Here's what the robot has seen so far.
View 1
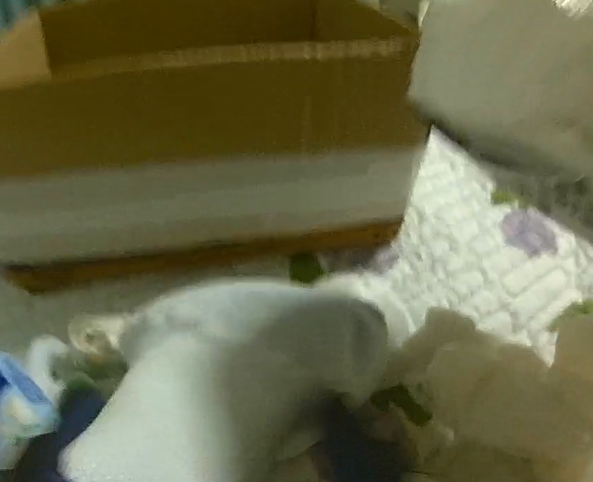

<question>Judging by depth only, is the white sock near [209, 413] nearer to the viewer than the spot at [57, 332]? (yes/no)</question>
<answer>Yes</answer>
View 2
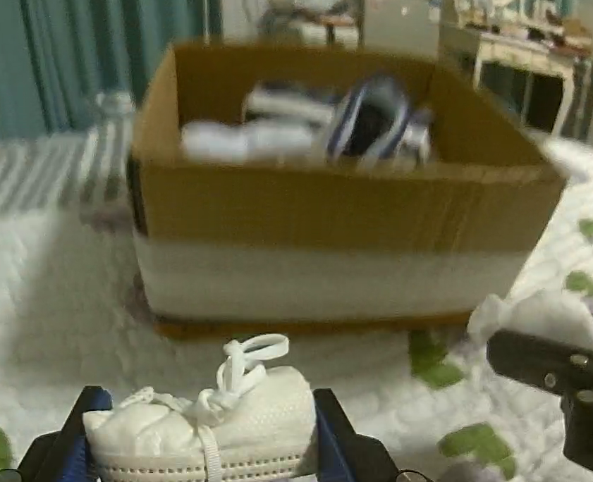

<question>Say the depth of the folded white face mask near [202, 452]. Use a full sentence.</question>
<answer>Seen from the camera, the folded white face mask near [202, 452] lies at a depth of 8.6 centimeters.</answer>
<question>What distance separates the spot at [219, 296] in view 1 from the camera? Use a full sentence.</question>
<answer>The distance between the lens and the spot at [219, 296] in view 1 is 13.4 centimeters.</answer>
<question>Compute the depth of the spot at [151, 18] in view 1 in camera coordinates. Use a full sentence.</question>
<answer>The depth at the spot at [151, 18] in view 1 is 27.6 centimeters.</answer>
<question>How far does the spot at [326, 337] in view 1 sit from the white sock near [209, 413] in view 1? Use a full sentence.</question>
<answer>The white sock near [209, 413] in view 1 and the spot at [326, 337] in view 1 sit about 4.5 centimeters from each other.</answer>
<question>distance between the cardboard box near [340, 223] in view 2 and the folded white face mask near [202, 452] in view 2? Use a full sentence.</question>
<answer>The segment joining the cardboard box near [340, 223] in view 2 and the folded white face mask near [202, 452] in view 2 has a length of 11.3 centimeters.</answer>
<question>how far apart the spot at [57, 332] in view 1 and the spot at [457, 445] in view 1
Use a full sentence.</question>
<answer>The distance separating the spot at [57, 332] in view 1 and the spot at [457, 445] in view 1 is roughly 18.8 centimeters.</answer>
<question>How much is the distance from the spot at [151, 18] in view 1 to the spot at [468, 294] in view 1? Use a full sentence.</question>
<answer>The spot at [151, 18] in view 1 and the spot at [468, 294] in view 1 sit about 27.5 centimeters from each other.</answer>
